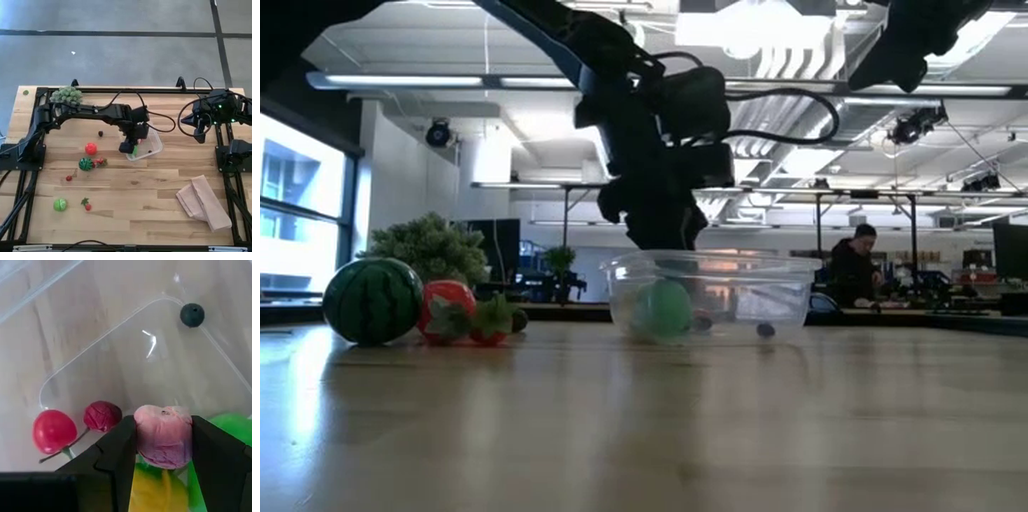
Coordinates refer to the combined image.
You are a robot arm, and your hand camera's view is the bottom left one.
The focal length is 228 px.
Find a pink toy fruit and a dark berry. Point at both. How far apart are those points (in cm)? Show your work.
Pink toy fruit: at (164, 434), depth ≈ 9.5 cm
Dark berry: at (192, 314), depth ≈ 14.2 cm
Offset across the image ≈ 6.9 cm
Depth offset = 14.2 − 9.5 = 4.7 cm
Total distance = √(offset across the image² + depth offset²) = √(6.9² + 4.7²) = 8.3 cm
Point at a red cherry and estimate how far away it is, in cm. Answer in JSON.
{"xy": [54, 431], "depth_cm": 13.2}
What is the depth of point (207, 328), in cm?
15.2
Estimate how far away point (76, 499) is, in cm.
3.6
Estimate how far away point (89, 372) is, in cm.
15.1
